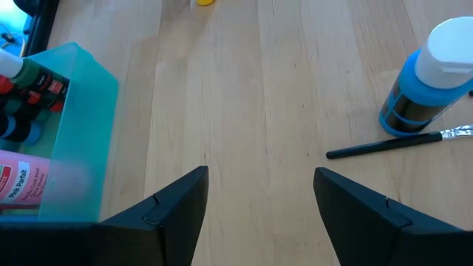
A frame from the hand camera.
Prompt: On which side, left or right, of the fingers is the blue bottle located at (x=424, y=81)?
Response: right

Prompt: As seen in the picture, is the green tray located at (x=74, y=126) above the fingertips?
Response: yes

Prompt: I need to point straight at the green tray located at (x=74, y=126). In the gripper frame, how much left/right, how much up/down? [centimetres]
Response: left by 18.6 and down by 2.2

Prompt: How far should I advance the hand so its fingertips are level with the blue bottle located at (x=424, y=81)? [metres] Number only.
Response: 0.032

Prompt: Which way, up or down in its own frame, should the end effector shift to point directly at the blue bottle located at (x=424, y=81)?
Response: up

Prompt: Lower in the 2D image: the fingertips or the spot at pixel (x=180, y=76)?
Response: the fingertips

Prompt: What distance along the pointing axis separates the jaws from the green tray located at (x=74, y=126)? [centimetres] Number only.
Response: 14.3

